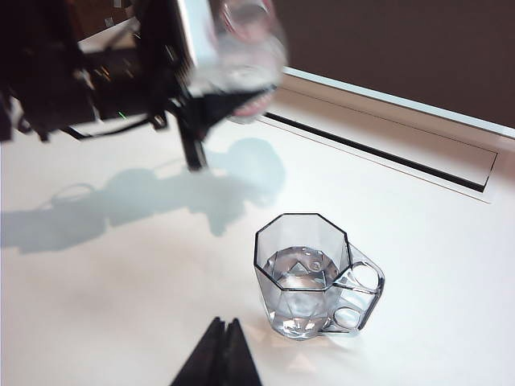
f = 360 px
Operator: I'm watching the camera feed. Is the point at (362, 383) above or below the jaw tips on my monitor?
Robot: The point at (362, 383) appears below the jaw tips in the image.
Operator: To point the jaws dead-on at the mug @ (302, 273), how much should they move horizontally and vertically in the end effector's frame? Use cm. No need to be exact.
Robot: Move 5 centimetres to the right and 18 centimetres down.
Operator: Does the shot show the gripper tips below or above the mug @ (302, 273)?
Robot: The gripper tips appear below the mug @ (302, 273) in the shot.
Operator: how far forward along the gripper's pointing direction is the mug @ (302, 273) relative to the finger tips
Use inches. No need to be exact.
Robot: Estimated 8 inches.
